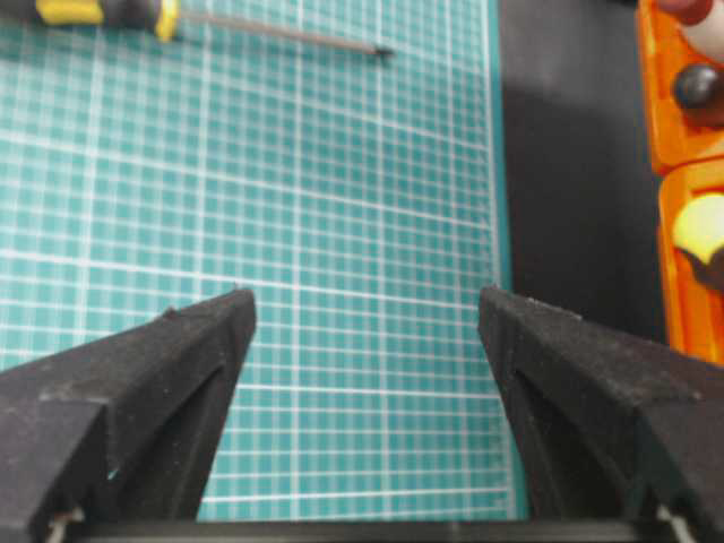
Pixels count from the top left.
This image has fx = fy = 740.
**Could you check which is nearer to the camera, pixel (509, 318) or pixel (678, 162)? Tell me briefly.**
Pixel (509, 318).

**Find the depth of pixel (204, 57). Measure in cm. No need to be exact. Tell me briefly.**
The depth is 35 cm.

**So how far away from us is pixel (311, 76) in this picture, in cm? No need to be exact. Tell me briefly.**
That's 38 cm.

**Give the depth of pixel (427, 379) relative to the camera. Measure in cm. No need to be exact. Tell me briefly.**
The camera is 38 cm from pixel (427, 379).

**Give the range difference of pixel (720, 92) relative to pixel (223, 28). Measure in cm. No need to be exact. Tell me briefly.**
That's about -10 cm.

